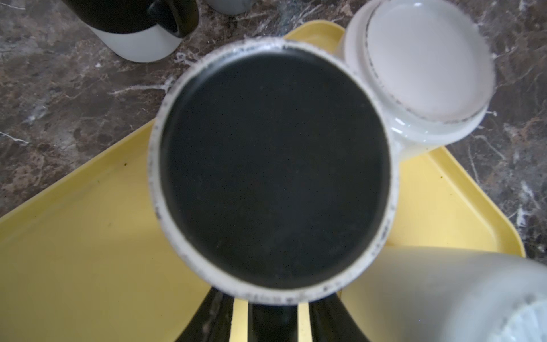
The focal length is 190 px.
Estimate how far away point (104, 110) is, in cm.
15.5
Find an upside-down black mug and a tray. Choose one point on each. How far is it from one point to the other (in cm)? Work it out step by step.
Upside-down black mug: pixel (272, 168), depth ≈ 6.0 cm
Tray: pixel (74, 252), depth ≈ 13.0 cm
Gap in the image plane ≈ 14.4 cm
Depth gap = 13.0 − 6.0 = 7.0 cm
Distance = √(gap in the image plane² + depth gap²) = √(14.4² + 7.0²) = 16.0 cm
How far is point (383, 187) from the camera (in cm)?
6.1
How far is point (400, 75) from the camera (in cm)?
9.0
